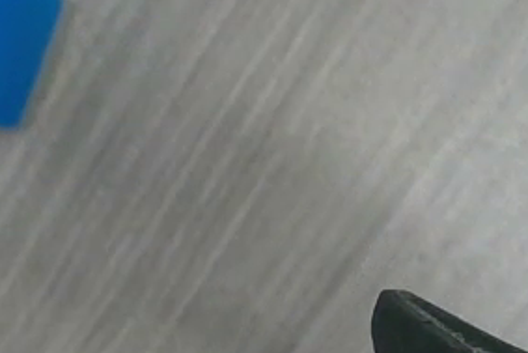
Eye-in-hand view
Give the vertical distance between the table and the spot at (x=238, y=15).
0.0 in.
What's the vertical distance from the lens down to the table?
8.4 in.
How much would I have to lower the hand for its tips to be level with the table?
2.7 in.
